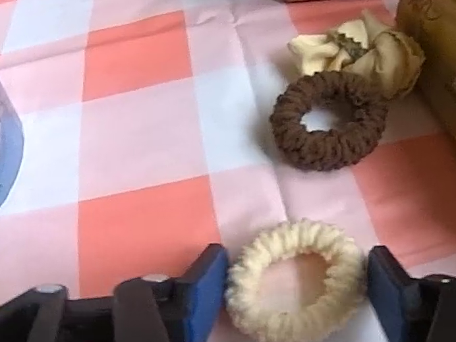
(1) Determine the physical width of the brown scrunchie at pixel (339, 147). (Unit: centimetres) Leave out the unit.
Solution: 4.8
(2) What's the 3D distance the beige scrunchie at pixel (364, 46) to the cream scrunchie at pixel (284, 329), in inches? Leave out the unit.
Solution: 4.9
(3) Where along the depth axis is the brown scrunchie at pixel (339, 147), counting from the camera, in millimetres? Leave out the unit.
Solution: 185
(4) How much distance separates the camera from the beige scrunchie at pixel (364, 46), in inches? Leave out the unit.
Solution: 8.2
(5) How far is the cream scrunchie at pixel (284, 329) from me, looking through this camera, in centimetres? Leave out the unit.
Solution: 13.8
